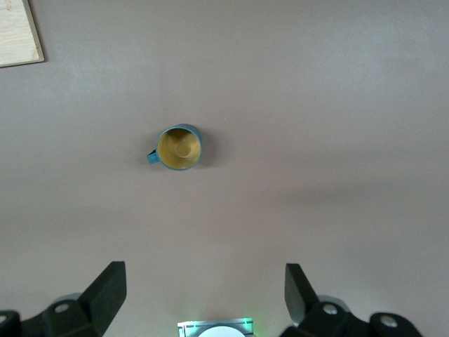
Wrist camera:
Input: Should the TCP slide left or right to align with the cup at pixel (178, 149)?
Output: Left.
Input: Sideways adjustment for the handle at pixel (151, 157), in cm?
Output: 12.7 cm left.
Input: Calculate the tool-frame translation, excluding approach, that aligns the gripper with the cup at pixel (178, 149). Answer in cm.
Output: 8.8 cm left / 5.4 cm up.
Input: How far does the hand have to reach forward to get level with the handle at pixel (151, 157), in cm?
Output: Approximately 35.9 cm.
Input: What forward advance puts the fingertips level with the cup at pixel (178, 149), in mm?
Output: Approximately 433 mm.
